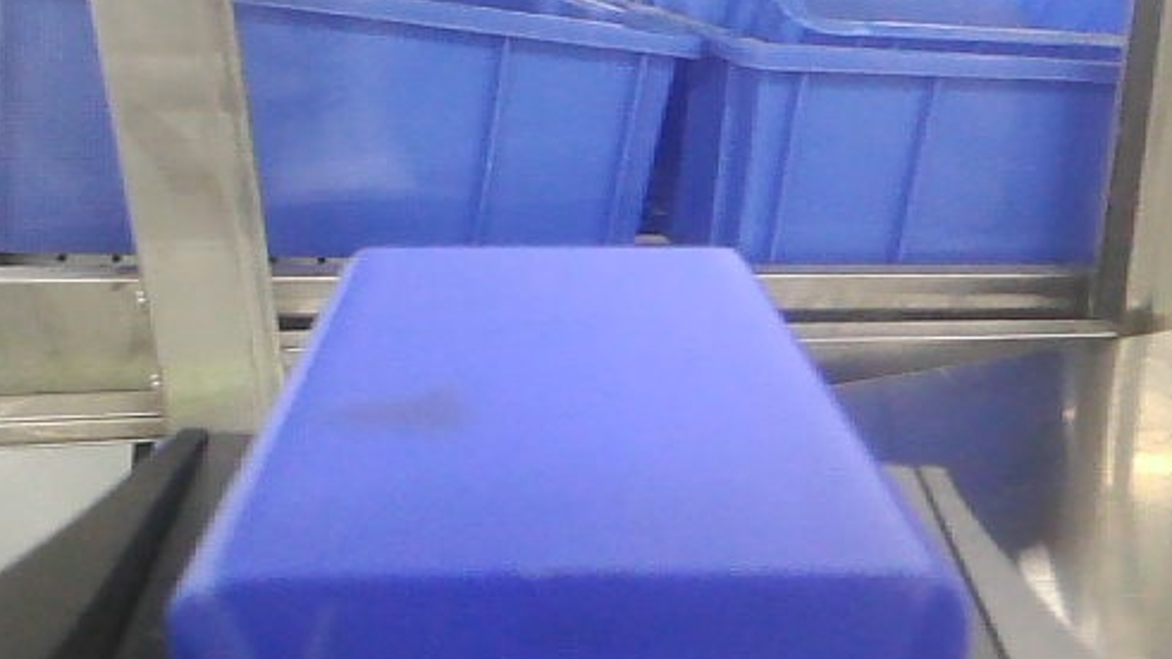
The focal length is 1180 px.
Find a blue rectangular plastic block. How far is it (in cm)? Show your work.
Location: (574, 571)
Edges: (187, 575), (953, 575)
Apparent size = 953 − 187 = 766 px
True size ≈ 4.4 cm
Depth = focal length × true size / apparent size = 1180 × 4.4 / 766 = 6.8 cm
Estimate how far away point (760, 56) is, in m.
0.732
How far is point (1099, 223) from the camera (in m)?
0.792
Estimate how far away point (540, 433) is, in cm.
8.7
